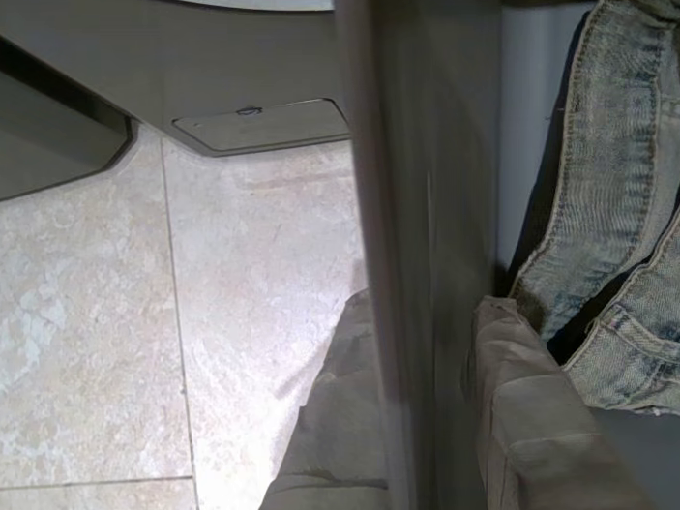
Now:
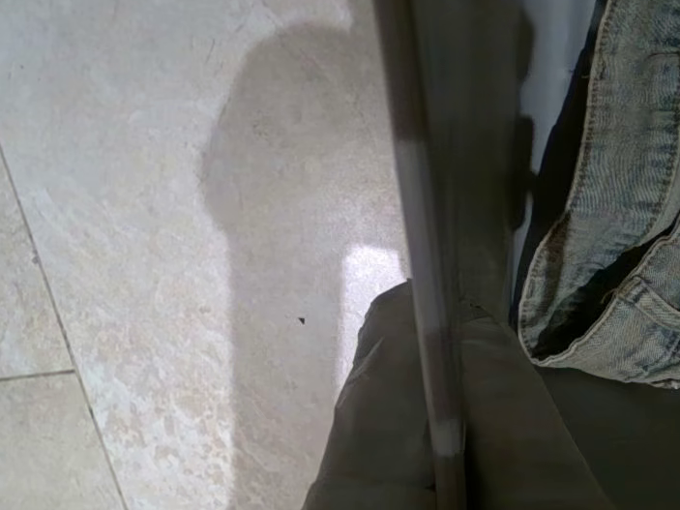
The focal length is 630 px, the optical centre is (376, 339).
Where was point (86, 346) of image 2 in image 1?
[206, 458]
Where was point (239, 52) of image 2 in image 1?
[351, 266]
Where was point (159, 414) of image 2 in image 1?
out of view
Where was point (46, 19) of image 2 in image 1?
[229, 238]
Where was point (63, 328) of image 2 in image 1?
[191, 443]
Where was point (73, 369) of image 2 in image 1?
[192, 475]
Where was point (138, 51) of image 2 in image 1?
[285, 260]
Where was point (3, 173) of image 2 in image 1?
[175, 330]
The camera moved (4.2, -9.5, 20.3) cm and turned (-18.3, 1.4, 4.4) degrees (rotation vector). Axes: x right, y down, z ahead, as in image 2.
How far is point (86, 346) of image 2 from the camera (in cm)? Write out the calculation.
In image 1: (206, 458)
Lens distortion: small
Corrected for the turn = (206, 458) rotated by (18.3, -1.4, -4.4) degrees = (193, 268)
Disparity in x = 193 − 86 = 107 px
Pixels from centre = 193 − 376 = -183 px
Depth = (focal length × move right − pixels from centre × move ahead) / disparity = (630 × 4.2 − (-183) × 20.3) / 107 = (2646 − (-3714.9)) / 107 = 6360.9 / 107 = 59.4 cm
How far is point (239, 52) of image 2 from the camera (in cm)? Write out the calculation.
In image 1: (351, 266)
Lens distortion: small
Corrected for the turn = (351, 266) rotated by (18.3, -1.4, -4.4) degrees = (318, 49)
Disparity in x = 318 − 239 = 79 px
Pixels from centre = 318 − 376 = -58 px
Depth = (focal length × move right − pixels from centre × move ahead) / disparity = (630 × 4.2 − (-58) × 20.3) / 79 = (2646 − (-1177.4)) / 79 = 3823.4 / 79 = 48.4 cm
